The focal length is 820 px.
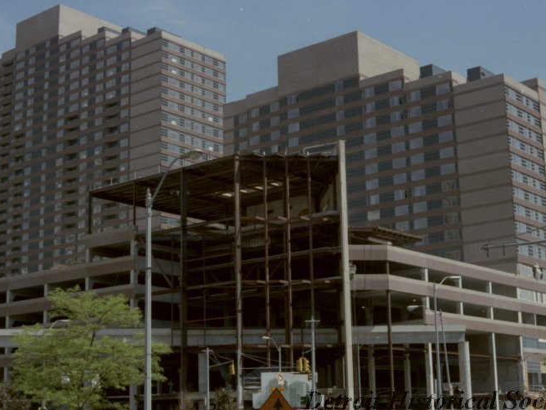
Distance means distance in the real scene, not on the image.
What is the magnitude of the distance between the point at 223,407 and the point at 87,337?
10.5m

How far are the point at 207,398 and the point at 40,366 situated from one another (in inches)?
933

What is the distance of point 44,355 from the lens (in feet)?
183

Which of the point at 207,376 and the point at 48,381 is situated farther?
the point at 207,376

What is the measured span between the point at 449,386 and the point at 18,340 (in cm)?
4136

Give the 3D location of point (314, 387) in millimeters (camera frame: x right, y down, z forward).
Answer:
(3071, 13426, 60010)

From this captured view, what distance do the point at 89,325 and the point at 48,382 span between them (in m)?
4.69

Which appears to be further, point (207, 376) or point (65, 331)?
point (207, 376)

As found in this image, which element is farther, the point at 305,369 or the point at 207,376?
the point at 207,376

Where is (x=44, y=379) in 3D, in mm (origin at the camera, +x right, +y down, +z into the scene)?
(-15264, 11658, 54454)

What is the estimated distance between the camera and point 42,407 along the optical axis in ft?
198

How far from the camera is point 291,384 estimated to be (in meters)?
29.6

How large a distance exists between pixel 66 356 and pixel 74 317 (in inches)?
186

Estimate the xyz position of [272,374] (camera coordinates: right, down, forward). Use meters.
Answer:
(-0.03, 5.71, 27.53)

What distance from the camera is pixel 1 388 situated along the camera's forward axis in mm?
50473

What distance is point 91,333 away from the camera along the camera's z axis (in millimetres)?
56713

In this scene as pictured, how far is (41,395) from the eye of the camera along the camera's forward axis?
177 feet

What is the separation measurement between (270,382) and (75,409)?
1377 inches

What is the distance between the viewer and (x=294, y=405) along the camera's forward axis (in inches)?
1057

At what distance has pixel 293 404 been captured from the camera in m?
26.3

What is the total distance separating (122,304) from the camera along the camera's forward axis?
59394 mm
